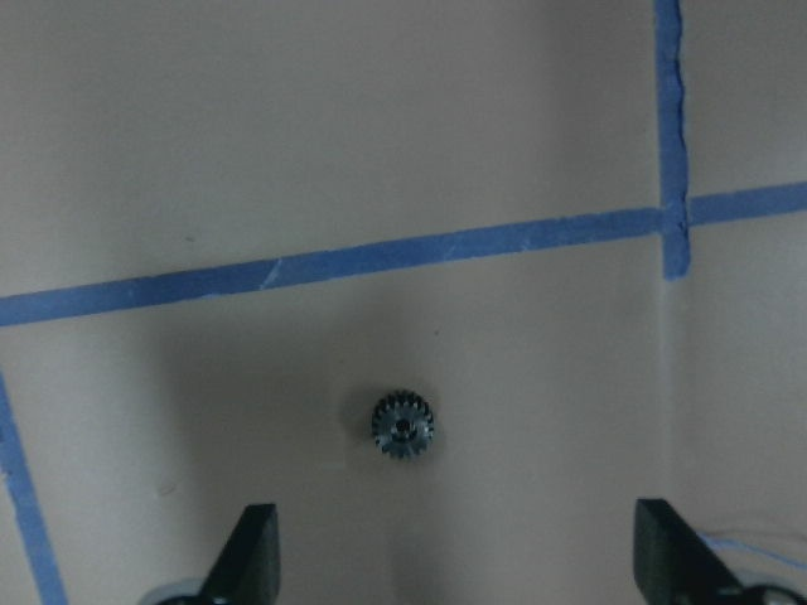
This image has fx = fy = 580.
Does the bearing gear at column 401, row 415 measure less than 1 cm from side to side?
No.

